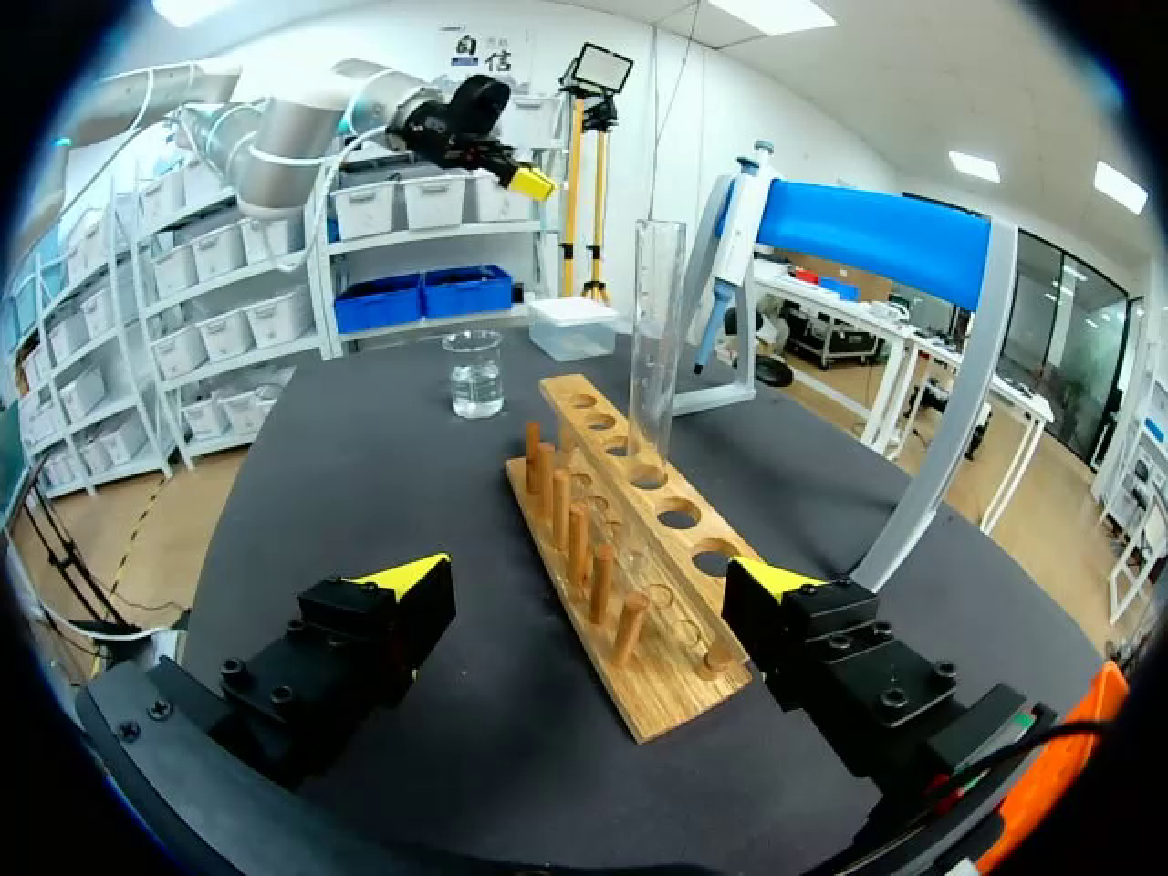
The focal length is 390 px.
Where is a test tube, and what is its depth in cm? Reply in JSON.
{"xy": [659, 327], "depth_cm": 15.5}
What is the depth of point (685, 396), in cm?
44.4
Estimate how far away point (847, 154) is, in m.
2.753
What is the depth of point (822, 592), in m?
0.067
